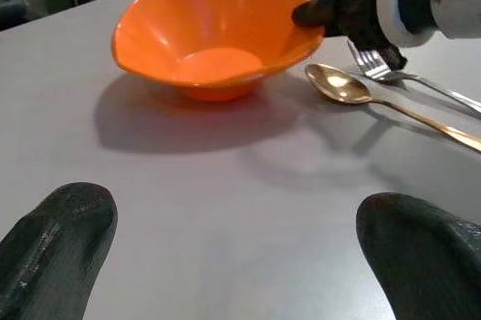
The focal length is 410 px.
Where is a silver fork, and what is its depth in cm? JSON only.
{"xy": [371, 63], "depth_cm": 36.1}
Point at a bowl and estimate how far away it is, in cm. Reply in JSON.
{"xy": [206, 39], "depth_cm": 42.9}
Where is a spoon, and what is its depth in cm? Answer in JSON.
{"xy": [333, 83], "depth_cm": 35.4}
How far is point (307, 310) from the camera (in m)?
0.199
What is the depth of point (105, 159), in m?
0.321
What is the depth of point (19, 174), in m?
0.318
